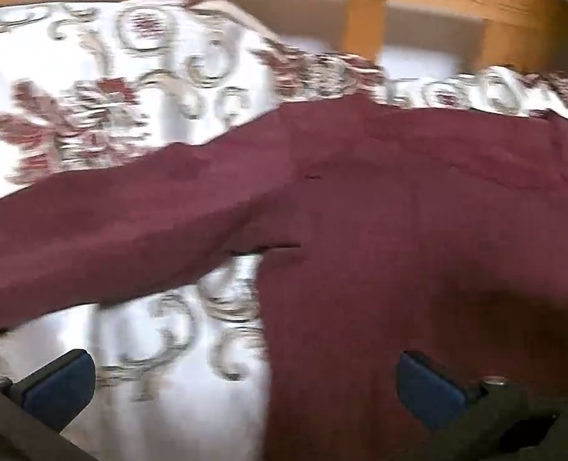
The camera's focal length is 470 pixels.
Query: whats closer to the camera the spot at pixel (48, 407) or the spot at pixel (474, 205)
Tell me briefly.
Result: The spot at pixel (48, 407).
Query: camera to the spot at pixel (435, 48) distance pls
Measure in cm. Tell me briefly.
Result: Somewhere near 54.9 cm.
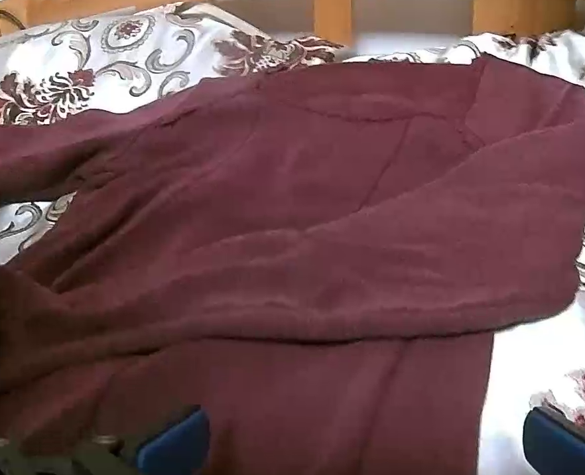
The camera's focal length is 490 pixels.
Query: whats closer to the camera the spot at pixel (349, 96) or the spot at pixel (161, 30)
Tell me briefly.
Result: The spot at pixel (349, 96).
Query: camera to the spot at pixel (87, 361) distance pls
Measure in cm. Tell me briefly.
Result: Somewhere near 20.5 cm.
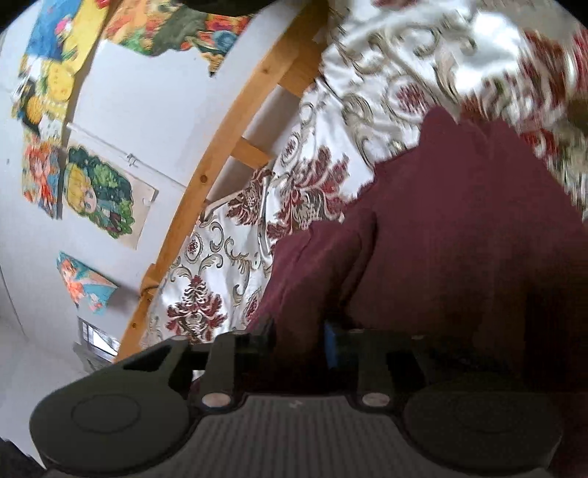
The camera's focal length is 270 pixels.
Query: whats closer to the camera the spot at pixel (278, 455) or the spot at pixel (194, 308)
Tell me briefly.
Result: The spot at pixel (278, 455).
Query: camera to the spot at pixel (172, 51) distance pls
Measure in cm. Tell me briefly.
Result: Somewhere near 45.5 cm.
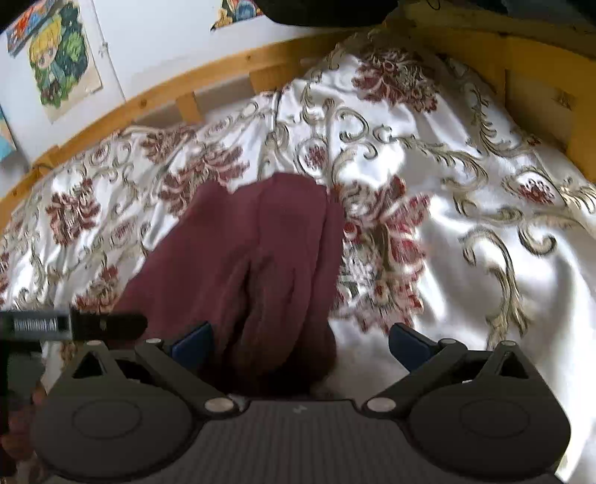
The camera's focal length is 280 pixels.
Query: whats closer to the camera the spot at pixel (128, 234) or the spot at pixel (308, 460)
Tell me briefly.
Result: The spot at pixel (308, 460).
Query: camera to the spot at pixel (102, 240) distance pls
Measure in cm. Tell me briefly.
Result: Somewhere near 41.0 cm.
